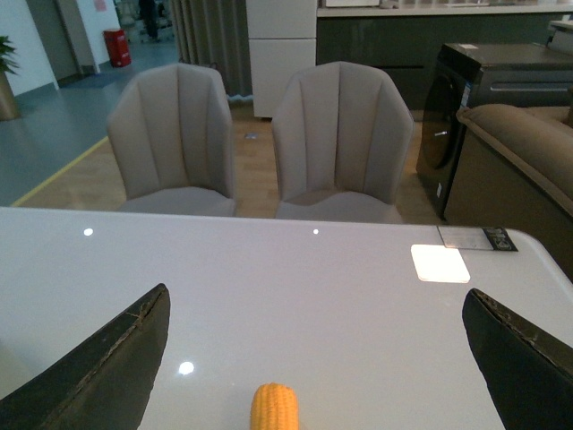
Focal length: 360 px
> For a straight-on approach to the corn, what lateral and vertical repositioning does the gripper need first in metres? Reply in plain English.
In the wrist camera view, aligning the jaws with the corn takes a move of 0.020 m left and 0.272 m down.
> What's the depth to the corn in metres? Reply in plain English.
Relative to the camera, the corn sits at a depth of 0.357 m.
